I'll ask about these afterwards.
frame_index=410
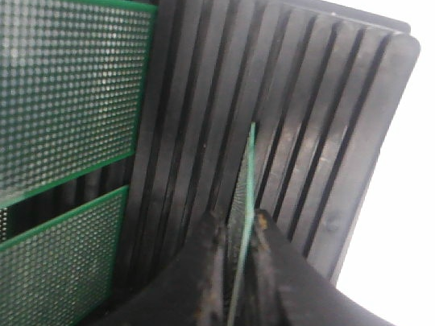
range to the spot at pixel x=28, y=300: 15 cm
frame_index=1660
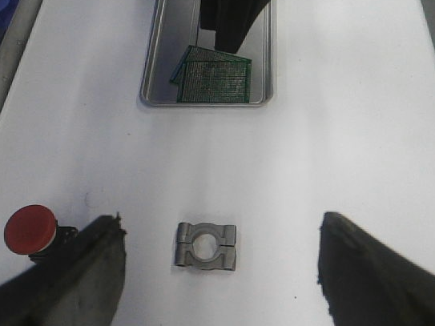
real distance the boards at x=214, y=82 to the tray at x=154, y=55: 8 cm
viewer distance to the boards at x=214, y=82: 44 cm
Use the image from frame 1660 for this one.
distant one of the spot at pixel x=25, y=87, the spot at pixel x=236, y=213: The spot at pixel x=25, y=87
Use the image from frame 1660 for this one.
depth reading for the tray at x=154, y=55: 46 cm
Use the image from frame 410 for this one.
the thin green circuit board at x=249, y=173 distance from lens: 13 cm
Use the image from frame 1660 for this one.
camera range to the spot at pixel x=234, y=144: 40 cm
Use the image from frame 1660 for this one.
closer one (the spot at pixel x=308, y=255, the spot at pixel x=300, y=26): The spot at pixel x=308, y=255
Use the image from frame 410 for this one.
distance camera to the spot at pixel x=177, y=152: 17 cm
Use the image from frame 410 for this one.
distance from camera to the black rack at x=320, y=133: 16 cm
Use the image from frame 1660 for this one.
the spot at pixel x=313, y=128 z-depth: 40 cm
